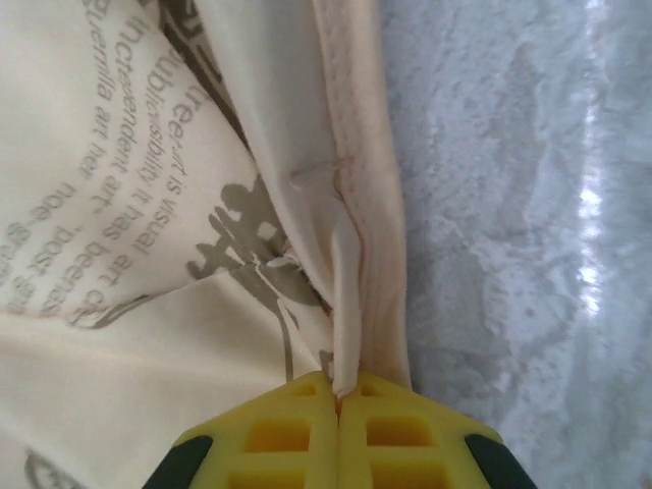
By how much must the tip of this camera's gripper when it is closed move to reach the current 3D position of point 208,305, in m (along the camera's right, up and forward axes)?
(-0.032, 0.020, 0.009)

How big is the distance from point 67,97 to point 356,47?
0.066 m

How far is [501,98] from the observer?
0.076 meters

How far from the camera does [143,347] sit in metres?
0.106

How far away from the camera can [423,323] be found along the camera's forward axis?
0.092 meters

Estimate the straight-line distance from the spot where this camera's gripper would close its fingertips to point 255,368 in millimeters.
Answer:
23

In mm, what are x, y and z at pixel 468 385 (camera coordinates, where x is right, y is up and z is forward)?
(32, -33, 94)

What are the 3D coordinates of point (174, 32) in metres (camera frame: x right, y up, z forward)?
(-0.032, 0.044, 0.081)

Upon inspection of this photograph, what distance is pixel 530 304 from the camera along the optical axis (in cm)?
8.6

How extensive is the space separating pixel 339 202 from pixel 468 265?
0.031 metres

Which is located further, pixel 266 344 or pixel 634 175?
pixel 266 344

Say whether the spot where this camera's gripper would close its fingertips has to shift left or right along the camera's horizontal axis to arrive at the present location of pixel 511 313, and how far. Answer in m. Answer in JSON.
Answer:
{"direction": "right", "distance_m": 0.038}

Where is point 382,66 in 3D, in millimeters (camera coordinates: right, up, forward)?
(10, 35, 77)

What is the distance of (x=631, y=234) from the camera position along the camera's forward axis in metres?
0.078

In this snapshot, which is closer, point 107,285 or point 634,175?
point 634,175

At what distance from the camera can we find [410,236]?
8.7 centimetres

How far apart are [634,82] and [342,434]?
0.263ft

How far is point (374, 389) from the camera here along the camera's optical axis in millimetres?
80

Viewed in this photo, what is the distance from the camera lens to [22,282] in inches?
4.07

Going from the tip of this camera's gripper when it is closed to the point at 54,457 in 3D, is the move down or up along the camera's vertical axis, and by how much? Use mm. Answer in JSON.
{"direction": "down", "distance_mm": 32}

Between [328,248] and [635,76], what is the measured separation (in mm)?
64

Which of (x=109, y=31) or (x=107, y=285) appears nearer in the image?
(x=109, y=31)

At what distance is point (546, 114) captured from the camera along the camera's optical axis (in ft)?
0.247

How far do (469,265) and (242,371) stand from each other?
6.2cm

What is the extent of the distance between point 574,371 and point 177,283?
0.096m
